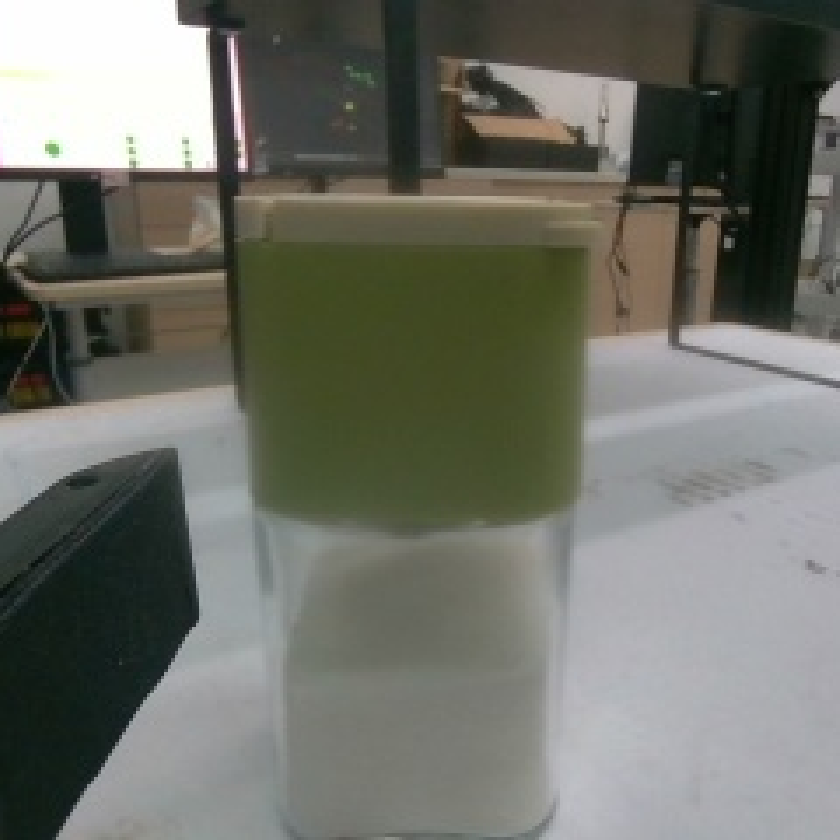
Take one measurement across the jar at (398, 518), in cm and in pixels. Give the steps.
True size ≈ 5.4 cm
Edge pixels: (257, 518), (568, 518)
Apparent size = 568 − 257 = 311 px
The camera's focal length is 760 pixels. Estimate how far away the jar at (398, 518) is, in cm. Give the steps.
Distance from the camera = focal length × true size ÷ apparent size = 760 × 5.4 ÷ 311 = 13.2 cm
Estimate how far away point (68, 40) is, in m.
1.307
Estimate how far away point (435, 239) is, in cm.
11.4
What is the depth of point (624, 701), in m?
0.203
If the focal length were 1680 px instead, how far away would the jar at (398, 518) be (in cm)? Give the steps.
Distance from the camera = focal length × true size ÷ apparent size = 1680 × 5.4 ÷ 311 = 29.2 cm
